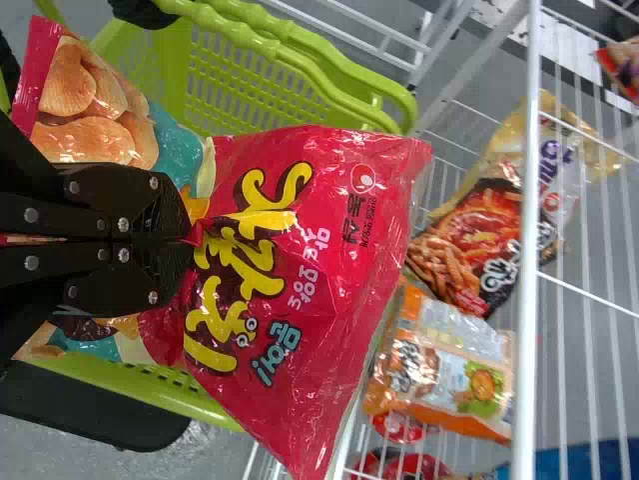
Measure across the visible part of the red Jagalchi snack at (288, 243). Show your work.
Actual size ≈ 13.9 cm
Edge pixels: (226, 410), (332, 128)
Size in the image = √((332 - 226)² + (410 - 128)²) = 301 px
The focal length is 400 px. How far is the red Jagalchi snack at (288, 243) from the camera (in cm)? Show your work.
Distance = focal length · actual size / size in the image = 400 · 13.9 / 301 = 18.5 cm
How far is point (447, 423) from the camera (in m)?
0.485
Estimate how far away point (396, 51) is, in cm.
169.5
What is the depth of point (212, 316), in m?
0.176
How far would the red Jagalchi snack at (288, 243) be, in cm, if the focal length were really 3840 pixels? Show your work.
Distance = focal length · actual size / size in the image = 3840 · 13.9 / 301 = 177.3 cm
